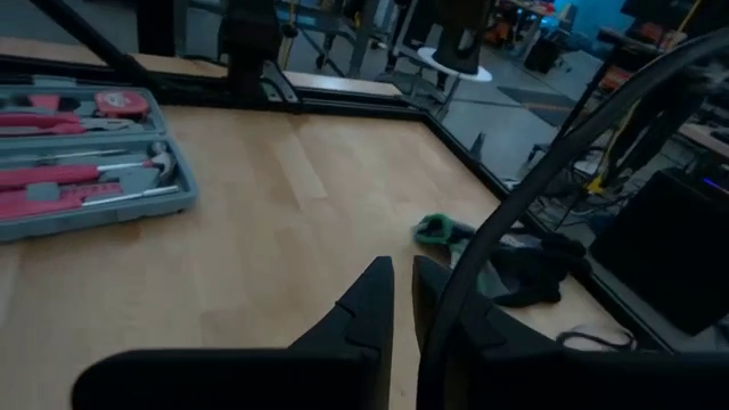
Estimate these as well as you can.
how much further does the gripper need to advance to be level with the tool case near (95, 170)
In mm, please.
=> Estimated 275 millimetres.
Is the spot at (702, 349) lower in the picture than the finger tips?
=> Yes.
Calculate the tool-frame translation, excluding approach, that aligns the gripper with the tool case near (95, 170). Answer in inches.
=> You'd move 11.6 inches to the left and 1.7 inches down.
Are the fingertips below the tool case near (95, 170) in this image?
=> Yes.
